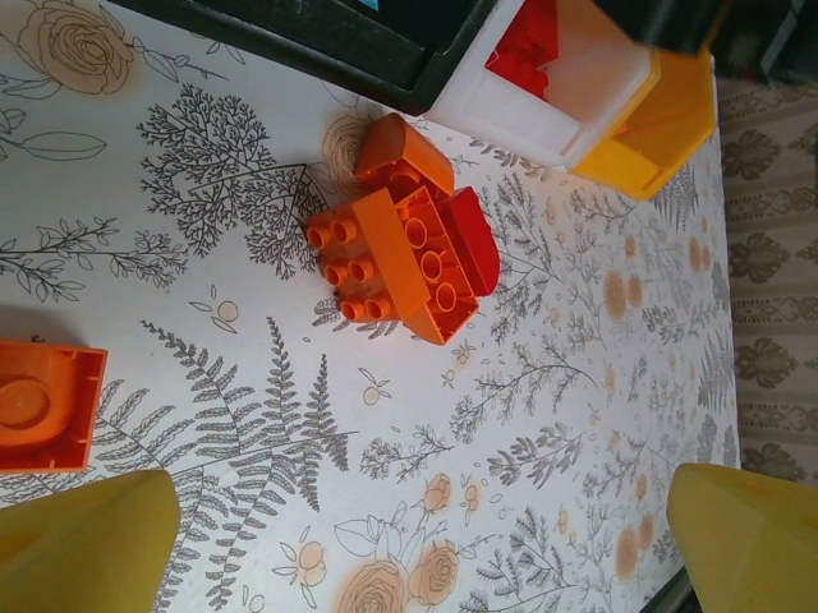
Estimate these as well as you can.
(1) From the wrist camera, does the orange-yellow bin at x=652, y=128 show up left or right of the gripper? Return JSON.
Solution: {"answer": "right"}
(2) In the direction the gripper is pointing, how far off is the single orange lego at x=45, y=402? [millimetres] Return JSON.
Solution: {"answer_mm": 32}
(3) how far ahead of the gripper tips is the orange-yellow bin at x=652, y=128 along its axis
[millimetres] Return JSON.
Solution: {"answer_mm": 320}
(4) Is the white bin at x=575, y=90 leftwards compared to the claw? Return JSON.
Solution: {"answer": false}
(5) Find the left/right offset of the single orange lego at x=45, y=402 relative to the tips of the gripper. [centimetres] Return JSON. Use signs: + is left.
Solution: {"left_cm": 9.5}
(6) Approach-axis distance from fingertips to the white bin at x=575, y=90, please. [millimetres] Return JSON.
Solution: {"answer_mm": 236}
